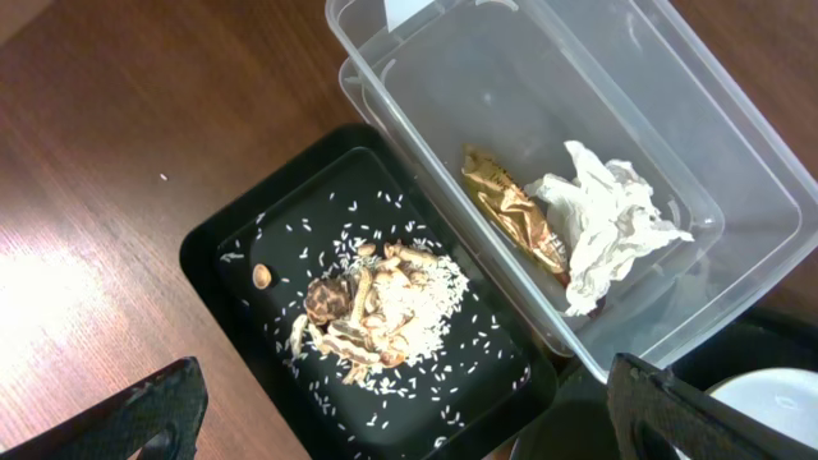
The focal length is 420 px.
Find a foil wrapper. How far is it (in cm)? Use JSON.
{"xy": [501, 199], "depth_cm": 33.3}
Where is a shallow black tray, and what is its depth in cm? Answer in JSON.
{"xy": [348, 170], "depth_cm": 36.2}
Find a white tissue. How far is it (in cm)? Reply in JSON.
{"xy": [611, 229], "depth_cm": 31.2}
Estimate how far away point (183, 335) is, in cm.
35.4
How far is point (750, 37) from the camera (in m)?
0.378
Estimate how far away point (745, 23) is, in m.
0.379
